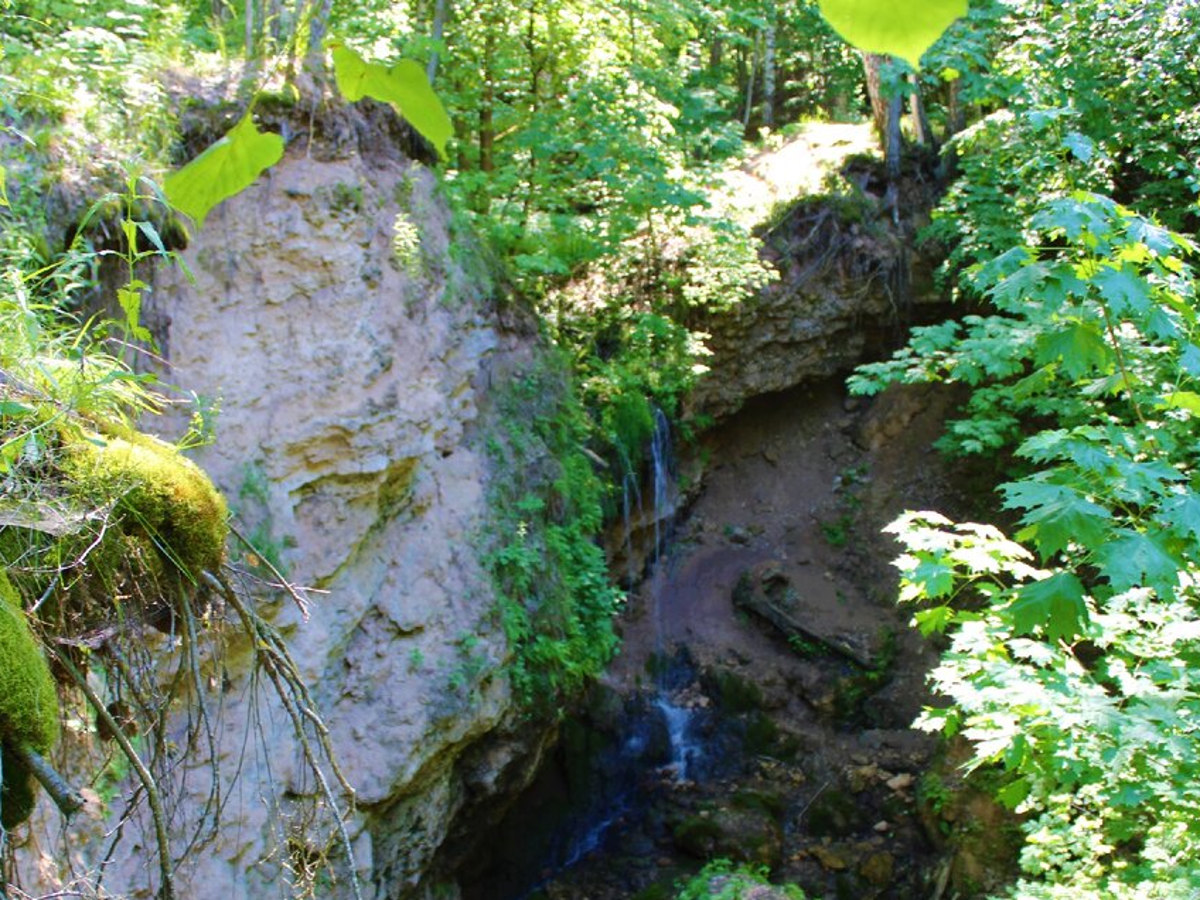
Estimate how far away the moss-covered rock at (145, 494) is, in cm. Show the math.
Edges: (68, 445), (224, 559)
Physical size ≈ 38.3 cm
Apparent size = √((224 - 68)² + (559 - 445)²) = 193 px
Focal length ≈ 1010 px
Distance from the camera = focal length × physical size / apparent size = 1010 × 38.3 / 193 = 200.4 cm
